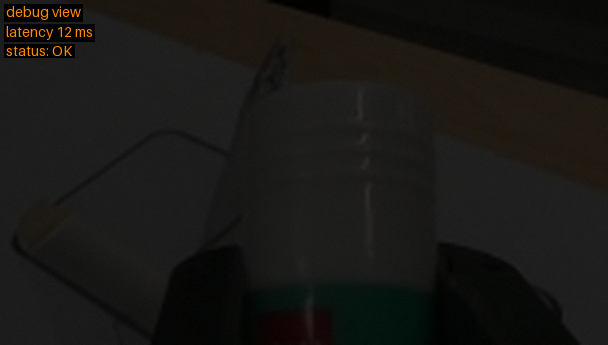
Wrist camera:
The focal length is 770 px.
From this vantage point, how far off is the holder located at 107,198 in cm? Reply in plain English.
21.7 centimetres.

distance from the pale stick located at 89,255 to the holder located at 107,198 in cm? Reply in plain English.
The distance is about 6.1 centimetres.

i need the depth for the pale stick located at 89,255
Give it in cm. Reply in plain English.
Looks like 15.9 centimetres.

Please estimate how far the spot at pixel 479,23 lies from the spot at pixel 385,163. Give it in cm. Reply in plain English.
Around 178.8 centimetres, point to point.

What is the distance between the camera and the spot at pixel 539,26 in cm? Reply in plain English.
The spot at pixel 539,26 sits about 175.7 centimetres away.

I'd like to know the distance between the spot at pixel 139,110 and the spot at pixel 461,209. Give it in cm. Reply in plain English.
The distance is about 19.0 centimetres.

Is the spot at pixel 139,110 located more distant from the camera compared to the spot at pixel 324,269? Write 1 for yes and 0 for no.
1

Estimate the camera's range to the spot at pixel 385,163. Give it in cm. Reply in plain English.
It's 9.6 centimetres away.

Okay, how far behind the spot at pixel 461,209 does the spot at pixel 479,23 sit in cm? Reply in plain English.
146.6 centimetres more distance.

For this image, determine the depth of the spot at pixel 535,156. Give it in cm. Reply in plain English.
Estimated at 40.0 centimetres.

